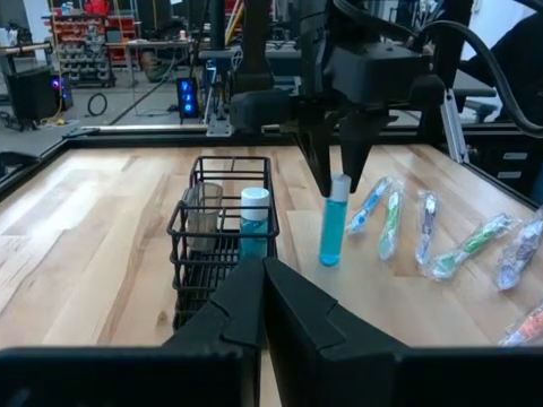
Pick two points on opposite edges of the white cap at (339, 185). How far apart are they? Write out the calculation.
True size: about 2.8 cm
Edge pixels: (338, 202), (341, 175)
Apparent size = sqrt((341 - 338)^2 + (202 - 175)^2) = 27 px
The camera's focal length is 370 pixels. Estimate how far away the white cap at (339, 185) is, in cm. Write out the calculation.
Distance from the camera = focal length * true size / apparent size = 370 * 2.8 / 27 = 38.4 cm
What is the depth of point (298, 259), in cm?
44.5
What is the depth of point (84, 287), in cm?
41.1
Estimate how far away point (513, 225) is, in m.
0.490
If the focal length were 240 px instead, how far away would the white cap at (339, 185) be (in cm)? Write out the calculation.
Distance from the camera = focal length * true size / apparent size = 240 * 2.8 / 27 = 24.9 cm
